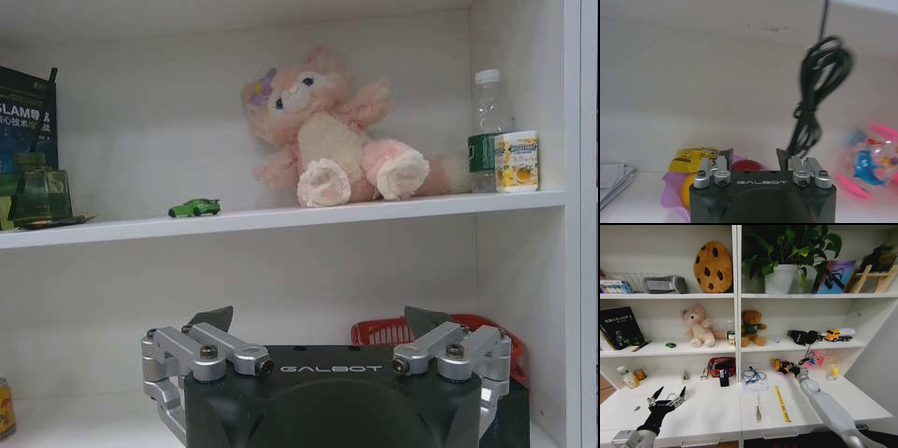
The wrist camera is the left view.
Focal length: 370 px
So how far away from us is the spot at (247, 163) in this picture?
0.679 m
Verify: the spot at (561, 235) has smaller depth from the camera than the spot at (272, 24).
yes
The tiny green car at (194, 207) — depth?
0.512 m
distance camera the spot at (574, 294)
0.454 m
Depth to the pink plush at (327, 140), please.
0.560 m
